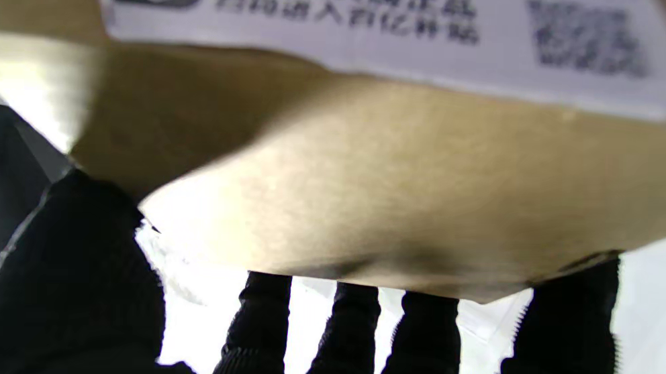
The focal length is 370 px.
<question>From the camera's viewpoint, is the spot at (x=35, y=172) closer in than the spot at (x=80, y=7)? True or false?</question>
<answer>false</answer>
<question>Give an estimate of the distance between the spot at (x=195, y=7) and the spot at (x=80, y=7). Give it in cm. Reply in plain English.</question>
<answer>Close to 1.3 cm.</answer>
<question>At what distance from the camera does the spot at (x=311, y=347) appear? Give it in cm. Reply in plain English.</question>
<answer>The depth is 58.2 cm.</answer>
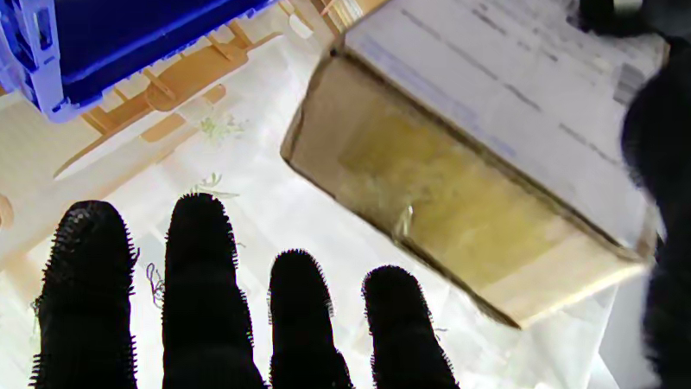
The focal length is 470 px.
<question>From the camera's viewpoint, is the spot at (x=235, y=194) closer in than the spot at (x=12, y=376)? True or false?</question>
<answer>false</answer>
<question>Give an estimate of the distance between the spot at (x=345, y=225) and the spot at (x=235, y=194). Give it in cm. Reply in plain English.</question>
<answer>Close to 17.5 cm.</answer>
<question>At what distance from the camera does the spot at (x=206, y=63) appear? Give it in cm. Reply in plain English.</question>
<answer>The depth is 69.6 cm.</answer>
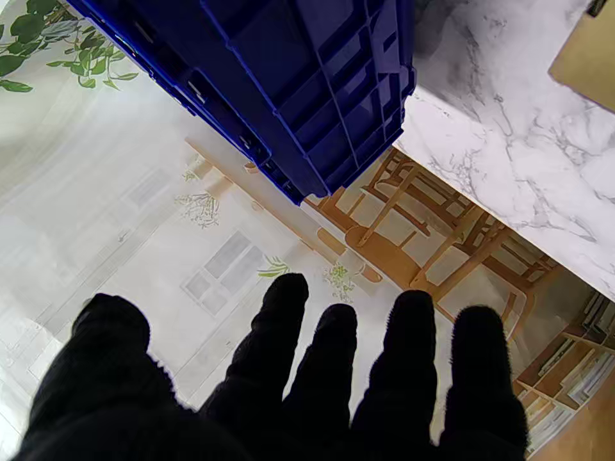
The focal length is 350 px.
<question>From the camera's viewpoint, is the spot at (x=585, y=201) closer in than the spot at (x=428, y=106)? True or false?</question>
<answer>true</answer>
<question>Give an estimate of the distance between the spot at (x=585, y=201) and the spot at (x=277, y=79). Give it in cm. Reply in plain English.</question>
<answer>Close to 25.5 cm.</answer>
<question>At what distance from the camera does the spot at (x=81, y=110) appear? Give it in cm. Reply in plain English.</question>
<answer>The depth is 71.4 cm.</answer>
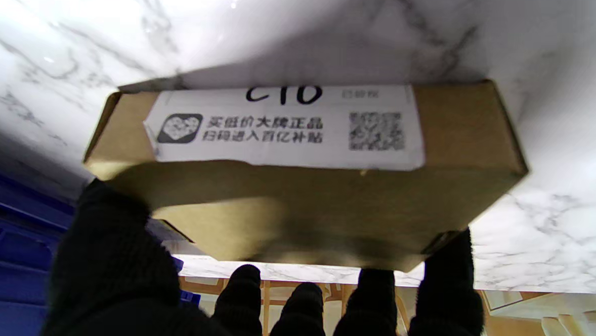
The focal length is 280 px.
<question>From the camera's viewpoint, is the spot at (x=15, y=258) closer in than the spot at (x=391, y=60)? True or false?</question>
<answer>false</answer>
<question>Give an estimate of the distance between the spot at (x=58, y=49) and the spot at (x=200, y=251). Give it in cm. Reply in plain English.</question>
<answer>Close to 24.5 cm.</answer>
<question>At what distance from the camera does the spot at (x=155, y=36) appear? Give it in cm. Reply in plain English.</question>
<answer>The depth is 7.4 cm.</answer>
